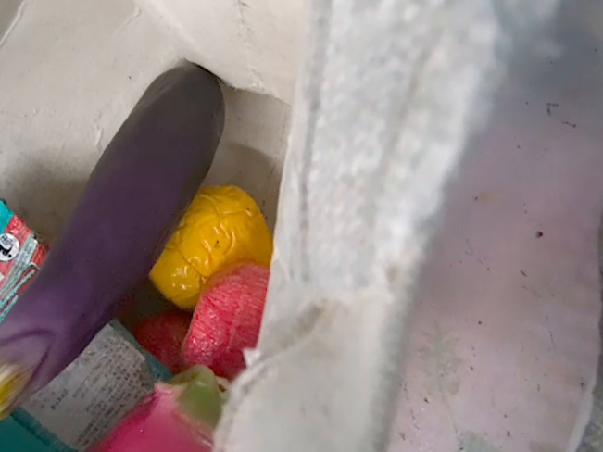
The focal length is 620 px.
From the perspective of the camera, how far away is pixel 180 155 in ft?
0.87

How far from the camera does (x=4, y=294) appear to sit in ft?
0.80

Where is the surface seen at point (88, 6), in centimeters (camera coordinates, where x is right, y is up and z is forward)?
(-8.9, 8.5, 25.4)

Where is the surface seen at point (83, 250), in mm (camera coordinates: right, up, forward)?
(-81, -9, 225)

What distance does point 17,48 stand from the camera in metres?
0.24

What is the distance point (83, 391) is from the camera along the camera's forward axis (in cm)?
25.5

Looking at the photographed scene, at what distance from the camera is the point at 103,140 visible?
27.6 centimetres

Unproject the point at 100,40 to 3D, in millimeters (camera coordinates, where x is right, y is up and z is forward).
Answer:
(-87, 74, 263)

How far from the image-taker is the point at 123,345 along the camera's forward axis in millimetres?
266

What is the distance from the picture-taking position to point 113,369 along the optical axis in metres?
0.26

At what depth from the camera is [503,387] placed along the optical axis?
31.9cm

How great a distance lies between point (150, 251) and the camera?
251mm
